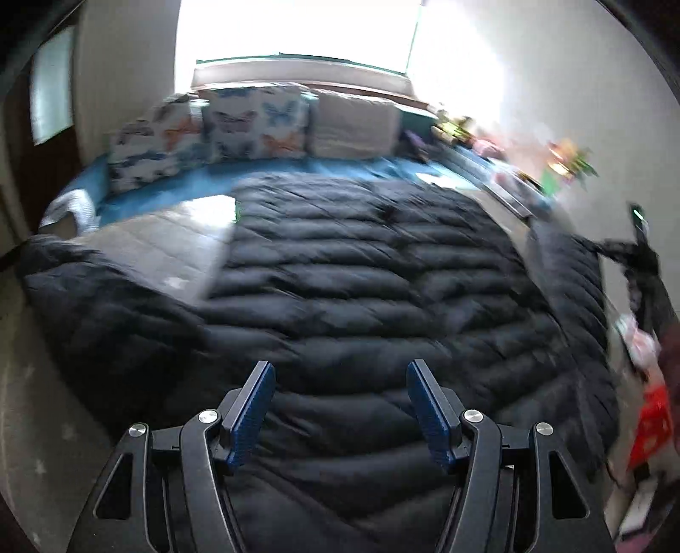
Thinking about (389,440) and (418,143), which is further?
(418,143)

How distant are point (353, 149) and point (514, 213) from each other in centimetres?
181.2

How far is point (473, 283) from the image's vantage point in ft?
1.019

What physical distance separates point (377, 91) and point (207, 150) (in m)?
1.984

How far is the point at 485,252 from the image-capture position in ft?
1.189

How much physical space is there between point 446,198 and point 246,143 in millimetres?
1900

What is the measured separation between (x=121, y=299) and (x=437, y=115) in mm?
3027

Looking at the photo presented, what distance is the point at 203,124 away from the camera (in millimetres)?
1548

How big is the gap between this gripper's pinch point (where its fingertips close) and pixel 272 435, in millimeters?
96

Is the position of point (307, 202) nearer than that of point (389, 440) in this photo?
No

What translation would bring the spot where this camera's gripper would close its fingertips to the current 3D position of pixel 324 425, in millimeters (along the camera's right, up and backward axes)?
(-10, -64, -49)

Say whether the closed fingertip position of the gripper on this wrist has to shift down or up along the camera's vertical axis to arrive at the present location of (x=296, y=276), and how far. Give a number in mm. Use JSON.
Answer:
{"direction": "up", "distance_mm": 55}

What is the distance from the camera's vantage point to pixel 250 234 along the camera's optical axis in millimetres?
314

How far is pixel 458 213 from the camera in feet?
1.422

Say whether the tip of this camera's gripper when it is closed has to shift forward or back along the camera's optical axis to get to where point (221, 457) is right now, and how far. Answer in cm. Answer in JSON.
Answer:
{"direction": "back", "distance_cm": 7.0}

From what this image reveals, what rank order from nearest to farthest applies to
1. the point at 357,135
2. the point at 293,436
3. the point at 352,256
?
1. the point at 293,436
2. the point at 352,256
3. the point at 357,135

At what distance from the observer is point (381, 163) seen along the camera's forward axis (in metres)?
1.932

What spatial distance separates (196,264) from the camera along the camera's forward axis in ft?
1.071

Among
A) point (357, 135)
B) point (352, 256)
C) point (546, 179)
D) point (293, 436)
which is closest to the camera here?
point (293, 436)

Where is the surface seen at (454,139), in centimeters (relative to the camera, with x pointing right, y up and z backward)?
(111.1, 147.6, -196.9)

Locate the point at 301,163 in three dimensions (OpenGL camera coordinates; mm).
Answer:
(-282, 1027, -1834)

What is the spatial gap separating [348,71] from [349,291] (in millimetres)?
3353

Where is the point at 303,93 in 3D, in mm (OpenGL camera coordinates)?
(-289, 1712, -1708)

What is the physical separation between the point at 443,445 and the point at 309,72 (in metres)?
3.398

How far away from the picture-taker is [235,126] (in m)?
1.641

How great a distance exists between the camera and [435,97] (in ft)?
7.304

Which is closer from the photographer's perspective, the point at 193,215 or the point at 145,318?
the point at 145,318
